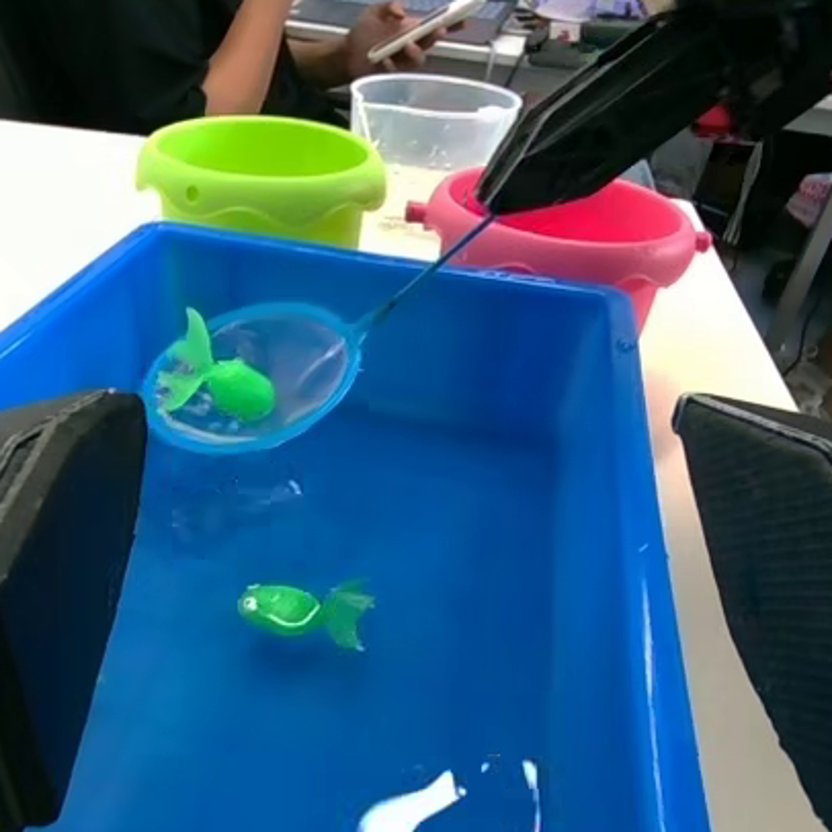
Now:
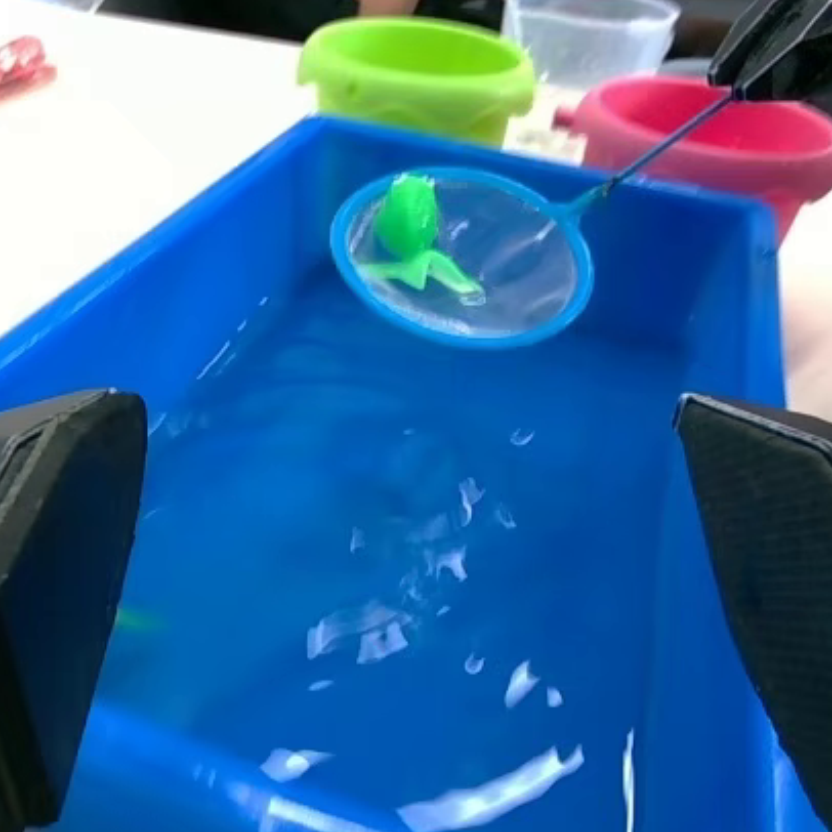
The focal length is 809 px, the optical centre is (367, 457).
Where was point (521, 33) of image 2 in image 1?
[369, 125]
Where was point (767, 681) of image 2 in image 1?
on the gripper
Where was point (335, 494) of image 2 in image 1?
[190, 647]
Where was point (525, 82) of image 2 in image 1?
[374, 177]
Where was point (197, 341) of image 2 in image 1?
hidden
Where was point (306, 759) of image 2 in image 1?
out of view
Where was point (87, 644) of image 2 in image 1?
on the gripper
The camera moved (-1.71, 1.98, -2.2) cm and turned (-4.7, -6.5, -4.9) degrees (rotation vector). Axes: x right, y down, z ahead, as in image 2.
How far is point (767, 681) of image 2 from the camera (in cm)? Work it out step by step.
Same point in image 1: it moves with the camera, so can't triangulate
Estimated depth ≈ 7.9 cm
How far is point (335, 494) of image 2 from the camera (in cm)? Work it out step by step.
Same point in image 1: (190, 647)
Lens distortion: small
With the camera's turn undone = (190, 647) rotated by (4.7, 6.5, 4.9) degrees = (274, 564)
Parallax in y = 564 - 494 = 70 px
Pixels from centre = 564 - 457 = 107 px
Depth = (focal length · move down - pixels from centre · move ahead) / parallax = (809 · 1.98 - 107 · (-2.2)) / 70 = (1601.82 - (-235.4)) / 70 = 1837.22 / 70 = 26.2 cm
